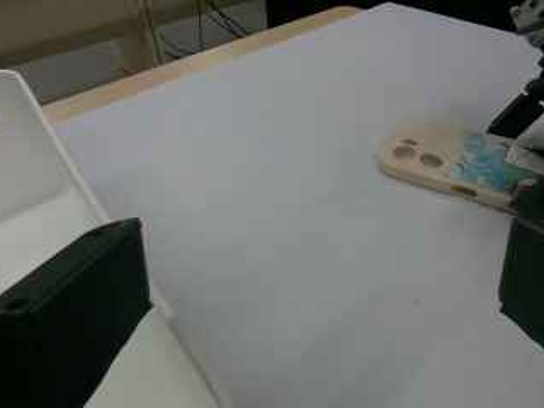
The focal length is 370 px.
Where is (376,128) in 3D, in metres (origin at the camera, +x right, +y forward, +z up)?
(0.099, 0.341, 0.071)

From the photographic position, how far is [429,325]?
0.646ft

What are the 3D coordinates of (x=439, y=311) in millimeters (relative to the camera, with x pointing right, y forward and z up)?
(95, 202, -61)

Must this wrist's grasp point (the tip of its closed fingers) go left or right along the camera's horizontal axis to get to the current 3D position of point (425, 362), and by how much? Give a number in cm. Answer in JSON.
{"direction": "right", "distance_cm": 6.2}

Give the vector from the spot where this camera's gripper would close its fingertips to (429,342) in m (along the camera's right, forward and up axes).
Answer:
(0.067, 0.077, -0.066)

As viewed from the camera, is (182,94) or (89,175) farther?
(182,94)

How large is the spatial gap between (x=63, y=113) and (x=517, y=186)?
18.10 inches

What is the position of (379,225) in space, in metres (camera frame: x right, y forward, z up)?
(0.076, 0.253, -0.015)

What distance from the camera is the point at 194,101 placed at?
0.397 meters

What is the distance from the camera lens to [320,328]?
7.87 inches

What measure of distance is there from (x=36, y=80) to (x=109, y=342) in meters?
2.454

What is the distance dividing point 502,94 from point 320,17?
36.4 centimetres

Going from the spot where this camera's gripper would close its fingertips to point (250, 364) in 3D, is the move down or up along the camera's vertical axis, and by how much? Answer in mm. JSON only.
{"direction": "down", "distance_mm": 74}

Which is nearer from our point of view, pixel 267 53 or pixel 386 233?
pixel 386 233

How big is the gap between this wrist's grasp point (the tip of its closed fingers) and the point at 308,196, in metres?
0.167

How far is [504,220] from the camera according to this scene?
9.79 inches

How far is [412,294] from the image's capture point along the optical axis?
0.212 m

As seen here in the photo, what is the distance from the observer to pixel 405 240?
0.241m

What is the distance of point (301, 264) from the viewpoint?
0.232 m

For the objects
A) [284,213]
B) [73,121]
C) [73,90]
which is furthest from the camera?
[73,90]

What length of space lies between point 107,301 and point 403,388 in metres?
0.154

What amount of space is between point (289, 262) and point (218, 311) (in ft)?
0.175

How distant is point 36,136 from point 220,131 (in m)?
0.145

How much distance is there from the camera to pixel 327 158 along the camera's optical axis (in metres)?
0.311

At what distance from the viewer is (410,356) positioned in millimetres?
186

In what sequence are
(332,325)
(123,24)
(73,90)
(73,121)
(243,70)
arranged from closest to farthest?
(332,325), (73,121), (243,70), (123,24), (73,90)
